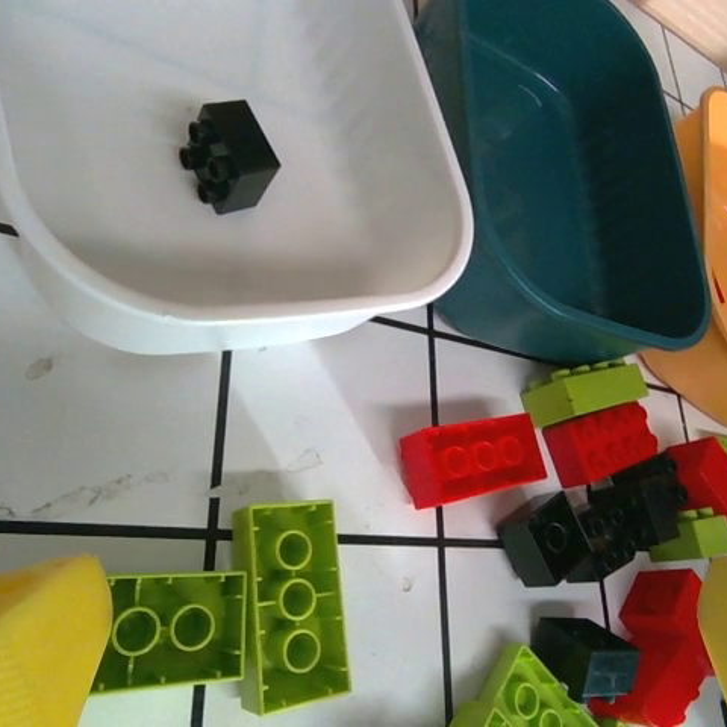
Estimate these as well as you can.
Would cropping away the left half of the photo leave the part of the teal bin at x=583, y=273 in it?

Yes.

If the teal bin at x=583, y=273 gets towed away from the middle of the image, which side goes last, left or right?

Left.

